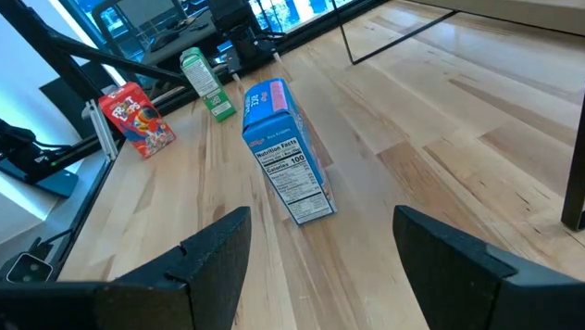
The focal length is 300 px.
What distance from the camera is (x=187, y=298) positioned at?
0.06 m

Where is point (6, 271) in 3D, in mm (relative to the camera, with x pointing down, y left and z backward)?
(128, 347, -365)

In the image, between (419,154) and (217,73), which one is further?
(217,73)

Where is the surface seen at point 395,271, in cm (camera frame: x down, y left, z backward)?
(8.3, -8.1, -23.2)

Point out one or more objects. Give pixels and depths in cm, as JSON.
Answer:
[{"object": "red box", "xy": [137, 118], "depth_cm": 55.5}]

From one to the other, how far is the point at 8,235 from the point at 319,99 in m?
2.71

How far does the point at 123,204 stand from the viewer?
49.3cm

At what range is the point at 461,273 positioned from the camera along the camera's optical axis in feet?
0.22

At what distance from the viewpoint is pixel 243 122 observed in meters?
0.24

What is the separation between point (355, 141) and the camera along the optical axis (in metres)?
0.37

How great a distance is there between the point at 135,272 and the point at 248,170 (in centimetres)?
35.8

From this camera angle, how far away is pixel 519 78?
33.1cm

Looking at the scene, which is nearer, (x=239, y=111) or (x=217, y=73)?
(x=239, y=111)

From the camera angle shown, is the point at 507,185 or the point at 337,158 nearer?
the point at 507,185

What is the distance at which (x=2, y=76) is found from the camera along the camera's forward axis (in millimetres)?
2701

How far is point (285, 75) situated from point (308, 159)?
0.41 meters

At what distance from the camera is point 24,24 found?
0.58 metres

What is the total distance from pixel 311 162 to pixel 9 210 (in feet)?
8.98
